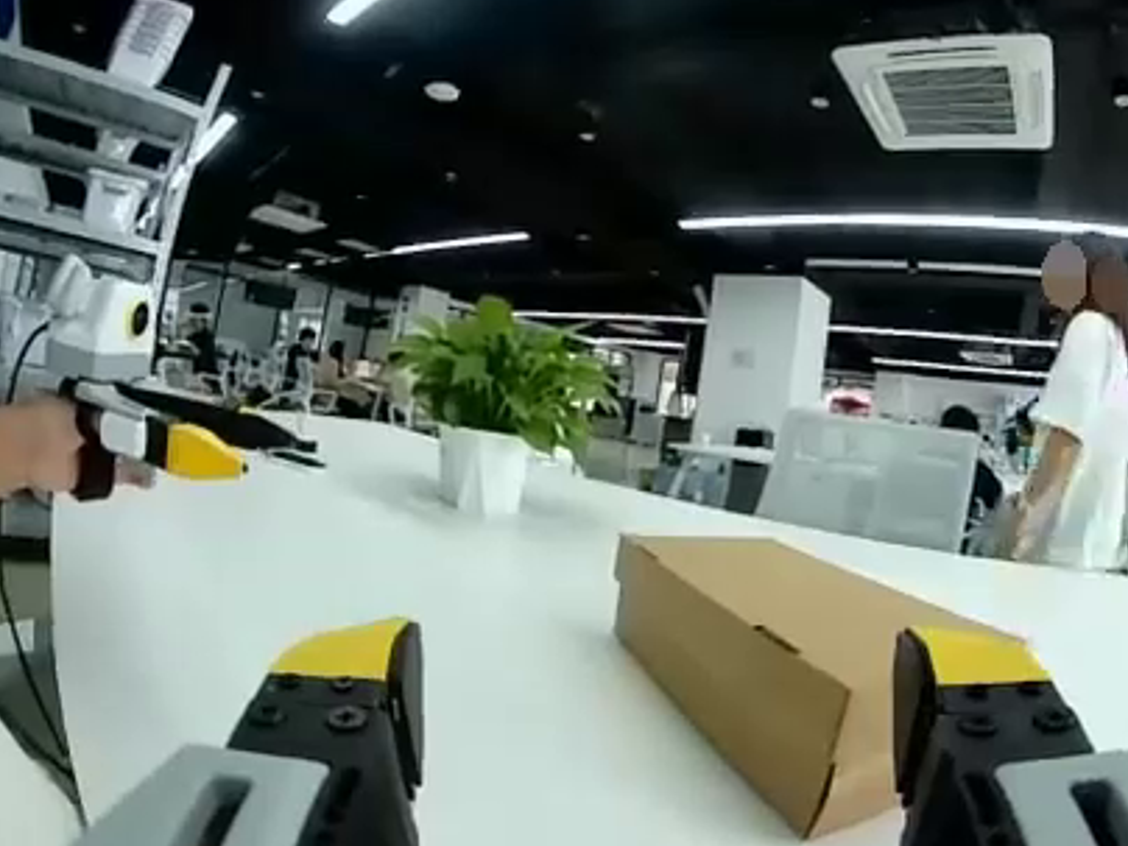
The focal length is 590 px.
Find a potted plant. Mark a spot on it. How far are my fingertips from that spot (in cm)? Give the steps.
Where the fingertips would meet: pixel (687, 606), depth ≈ 12.8 cm
Potted plant: pixel (509, 386), depth ≈ 85.7 cm
Ahead = object depth − fingertip depth = 85.7 − 12.8 = 72.9 cm
Right of the fingertips ≈ -20.2 cm
Down from the fingertips ≈ -2.6 cm
Straight-line distance = √(ahead² + right² + down²) = √(72.9² + (-20.2)² + (-2.6)²) = 75.7 cm
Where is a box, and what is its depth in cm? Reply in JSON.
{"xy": [769, 637], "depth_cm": 27.4}
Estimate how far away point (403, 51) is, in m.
2.774
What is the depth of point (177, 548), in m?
0.403
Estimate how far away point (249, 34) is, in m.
2.454
